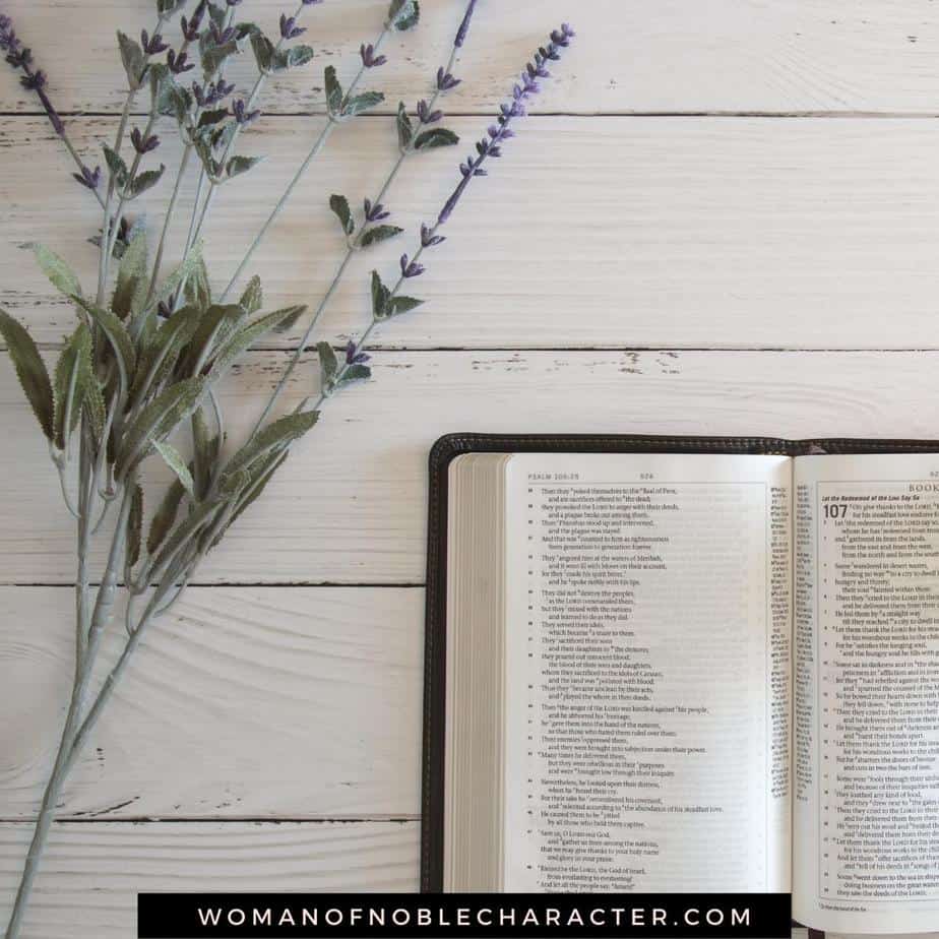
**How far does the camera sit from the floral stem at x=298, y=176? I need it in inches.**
20.0

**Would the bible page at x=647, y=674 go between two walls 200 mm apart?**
Yes.

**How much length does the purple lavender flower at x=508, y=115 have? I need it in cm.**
9.3

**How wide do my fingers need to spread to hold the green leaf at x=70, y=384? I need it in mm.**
12

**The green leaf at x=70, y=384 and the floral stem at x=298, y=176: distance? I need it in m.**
0.117

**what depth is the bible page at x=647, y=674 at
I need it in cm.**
51.2

